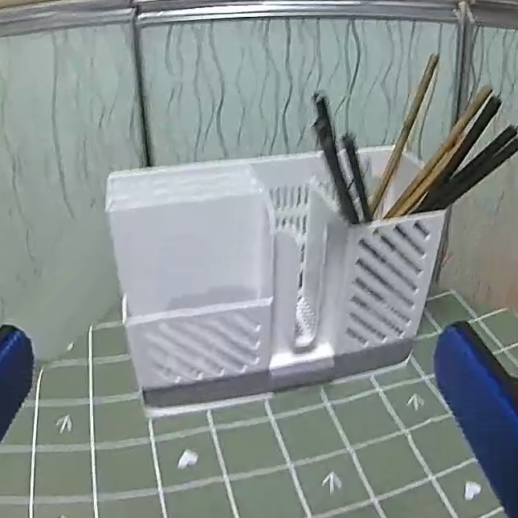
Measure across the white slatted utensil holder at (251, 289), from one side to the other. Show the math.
True size ≈ 18.6 cm
Edges: (269, 157), (293, 385)
Size in the image = sqrt((293 - 269)^2 + (385 - 157)^2) = 229 px
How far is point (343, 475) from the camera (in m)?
0.32
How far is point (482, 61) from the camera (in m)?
0.61
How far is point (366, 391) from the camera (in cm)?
39.0
